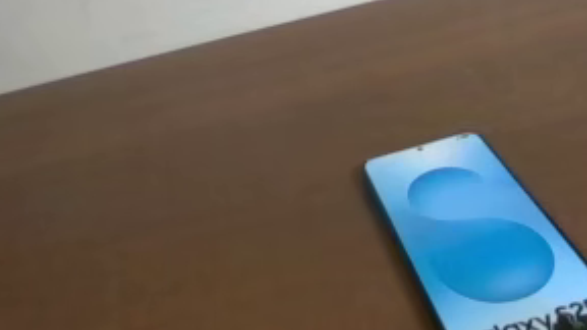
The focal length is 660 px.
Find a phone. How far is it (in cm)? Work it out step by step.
Pixel: (504, 273)
Edge pixels: (417, 282), (550, 218)
Span in pixels = √((550 - 417)² + (282 - 218)²) = 148 px
Physical span ≈ 7.6 cm
Distance from the camera = focal length · physical span / span in pixels = 660 · 7.6 / 148 = 33.9 cm
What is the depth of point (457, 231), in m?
0.340
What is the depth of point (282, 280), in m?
0.343
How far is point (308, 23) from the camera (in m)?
0.619
